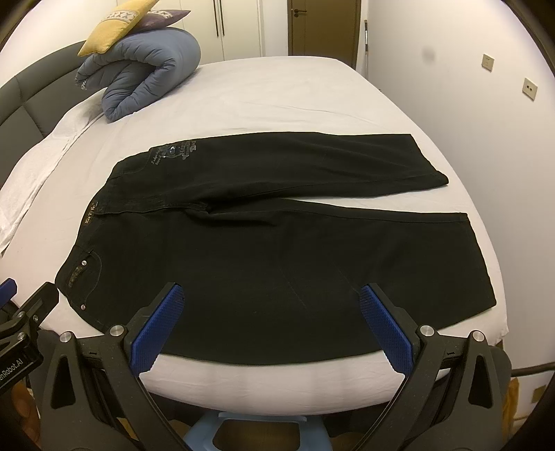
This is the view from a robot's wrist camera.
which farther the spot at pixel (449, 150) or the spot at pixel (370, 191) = the spot at pixel (449, 150)
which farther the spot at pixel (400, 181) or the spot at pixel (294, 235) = the spot at pixel (400, 181)
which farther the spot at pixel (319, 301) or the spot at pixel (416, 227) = the spot at pixel (416, 227)
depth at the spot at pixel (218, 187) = 37.5 cm
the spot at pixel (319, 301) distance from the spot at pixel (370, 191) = 23.1 cm
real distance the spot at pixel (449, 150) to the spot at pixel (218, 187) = 152.1 cm
